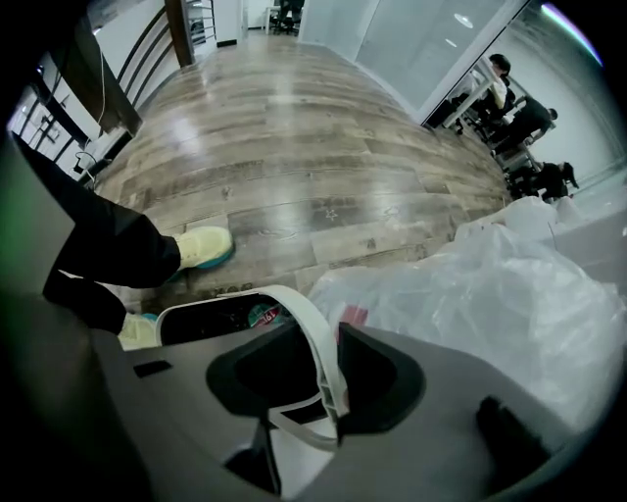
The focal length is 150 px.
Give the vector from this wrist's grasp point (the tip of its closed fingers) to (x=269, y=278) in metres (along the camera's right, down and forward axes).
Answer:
(-0.120, 0.015, 0.267)

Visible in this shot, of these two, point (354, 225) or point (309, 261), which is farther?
point (354, 225)

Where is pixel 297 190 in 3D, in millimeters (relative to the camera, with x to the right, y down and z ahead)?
(-65, -192, 434)

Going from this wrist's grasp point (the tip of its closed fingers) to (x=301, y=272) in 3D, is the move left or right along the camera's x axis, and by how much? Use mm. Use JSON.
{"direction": "left", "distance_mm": 39}

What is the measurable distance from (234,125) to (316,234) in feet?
1.910

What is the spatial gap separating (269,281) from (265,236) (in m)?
0.123

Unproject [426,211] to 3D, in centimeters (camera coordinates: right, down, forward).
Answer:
(45.6, -17.6, 53.1)

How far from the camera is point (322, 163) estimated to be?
47.4cm

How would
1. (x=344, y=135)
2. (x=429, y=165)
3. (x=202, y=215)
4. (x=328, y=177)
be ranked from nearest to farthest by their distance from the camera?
(x=202, y=215)
(x=328, y=177)
(x=344, y=135)
(x=429, y=165)

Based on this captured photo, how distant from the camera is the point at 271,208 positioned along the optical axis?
409 millimetres

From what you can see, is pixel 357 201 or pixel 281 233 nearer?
pixel 281 233

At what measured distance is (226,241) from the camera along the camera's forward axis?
0.345 meters

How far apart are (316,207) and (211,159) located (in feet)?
1.383

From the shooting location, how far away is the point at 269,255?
384 millimetres

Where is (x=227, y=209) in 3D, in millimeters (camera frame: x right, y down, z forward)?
(-266, -128, 385)

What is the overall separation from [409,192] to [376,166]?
17.2 cm

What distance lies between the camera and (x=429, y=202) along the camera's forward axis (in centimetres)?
55.0

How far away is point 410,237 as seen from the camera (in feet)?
1.578

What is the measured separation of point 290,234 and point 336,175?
26.9cm

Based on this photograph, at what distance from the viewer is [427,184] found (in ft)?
1.894

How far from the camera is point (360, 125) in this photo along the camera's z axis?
576mm

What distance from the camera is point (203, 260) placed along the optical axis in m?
0.314

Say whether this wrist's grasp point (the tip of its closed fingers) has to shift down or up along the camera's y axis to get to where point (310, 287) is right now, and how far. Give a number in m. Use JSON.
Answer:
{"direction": "down", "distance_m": 0.040}

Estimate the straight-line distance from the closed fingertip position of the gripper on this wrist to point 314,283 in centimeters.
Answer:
28.4

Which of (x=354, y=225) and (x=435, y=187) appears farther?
(x=435, y=187)

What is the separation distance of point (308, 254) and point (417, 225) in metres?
0.434

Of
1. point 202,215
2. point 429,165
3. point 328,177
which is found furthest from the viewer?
point 429,165
